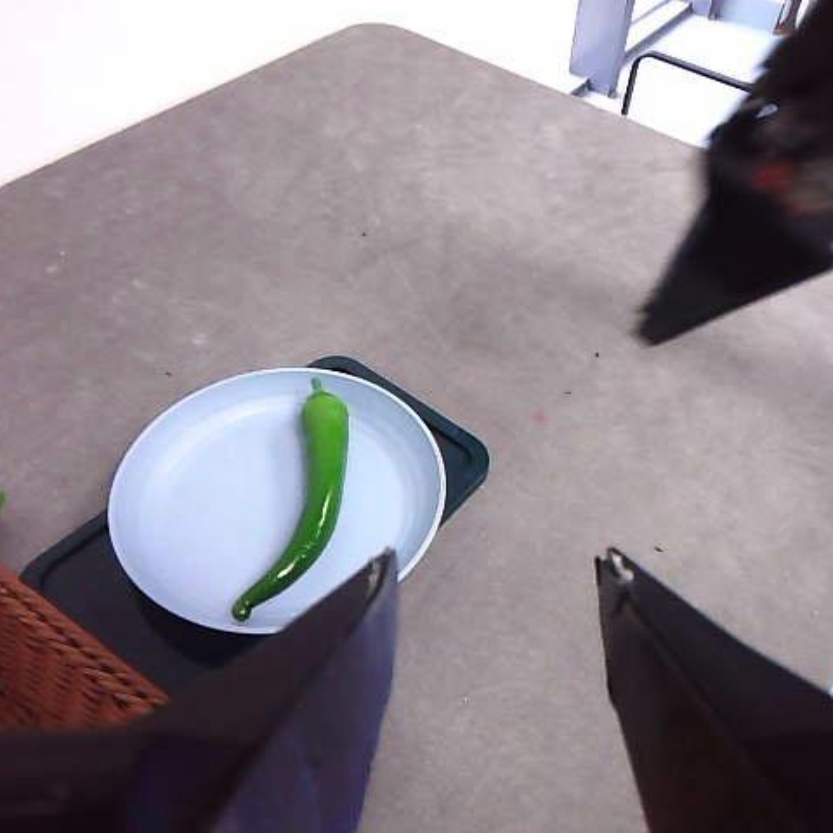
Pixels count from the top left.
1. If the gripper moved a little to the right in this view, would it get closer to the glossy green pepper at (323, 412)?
No
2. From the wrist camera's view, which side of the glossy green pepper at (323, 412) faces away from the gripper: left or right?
Left
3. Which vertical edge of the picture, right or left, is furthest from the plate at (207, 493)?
Right
